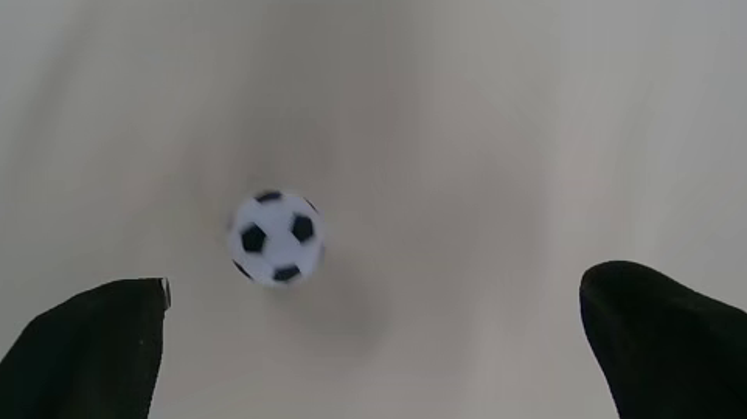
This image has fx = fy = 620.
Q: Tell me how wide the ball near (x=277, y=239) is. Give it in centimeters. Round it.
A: ~2cm
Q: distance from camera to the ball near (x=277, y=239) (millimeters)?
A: ~132mm
